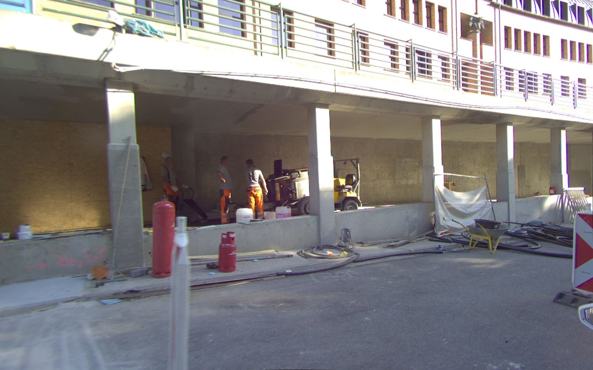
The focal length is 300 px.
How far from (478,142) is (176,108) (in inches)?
696

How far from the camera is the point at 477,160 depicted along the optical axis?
1835cm

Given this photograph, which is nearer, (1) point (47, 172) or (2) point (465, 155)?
(1) point (47, 172)

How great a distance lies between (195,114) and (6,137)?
4414 mm

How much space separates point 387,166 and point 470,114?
5192mm

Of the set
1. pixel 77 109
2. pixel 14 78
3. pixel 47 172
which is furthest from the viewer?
pixel 47 172

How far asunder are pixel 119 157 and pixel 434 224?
26.0 feet

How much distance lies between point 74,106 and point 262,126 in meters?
5.28

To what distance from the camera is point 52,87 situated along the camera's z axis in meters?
5.61

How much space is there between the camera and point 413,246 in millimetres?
7230

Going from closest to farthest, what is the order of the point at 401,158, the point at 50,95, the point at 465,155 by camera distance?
the point at 50,95 → the point at 401,158 → the point at 465,155

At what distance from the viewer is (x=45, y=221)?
7.72m

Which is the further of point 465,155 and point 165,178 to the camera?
point 465,155

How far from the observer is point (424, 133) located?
30.6 feet

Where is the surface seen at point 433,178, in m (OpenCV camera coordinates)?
(4.02, -0.27, 9.11)

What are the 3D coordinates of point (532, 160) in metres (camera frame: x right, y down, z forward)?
(16.29, -1.81, 21.18)

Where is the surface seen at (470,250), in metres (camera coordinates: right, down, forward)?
(4.01, 1.42, 7.09)

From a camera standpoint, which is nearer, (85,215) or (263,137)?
(85,215)

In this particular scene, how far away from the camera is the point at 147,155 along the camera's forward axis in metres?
8.87

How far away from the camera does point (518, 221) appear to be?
11.0m

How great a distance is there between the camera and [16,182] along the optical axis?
7445 millimetres

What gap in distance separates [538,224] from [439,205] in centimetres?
488

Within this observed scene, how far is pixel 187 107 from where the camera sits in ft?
24.6
